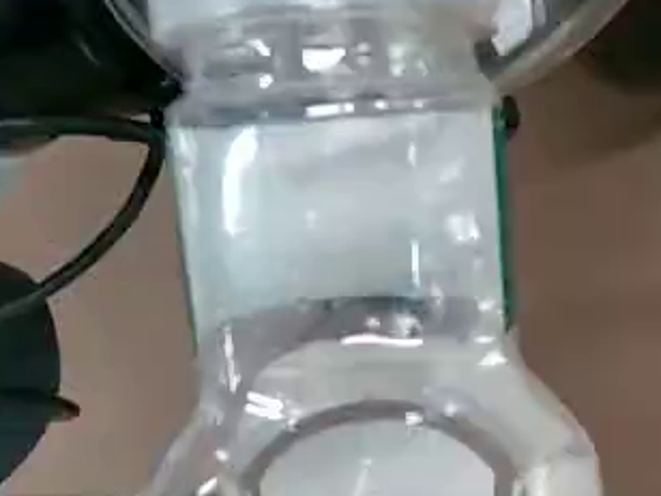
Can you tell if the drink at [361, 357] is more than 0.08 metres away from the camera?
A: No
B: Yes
B
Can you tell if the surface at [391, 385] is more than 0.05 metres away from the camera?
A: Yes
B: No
A
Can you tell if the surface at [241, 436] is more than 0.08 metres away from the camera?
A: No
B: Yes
B
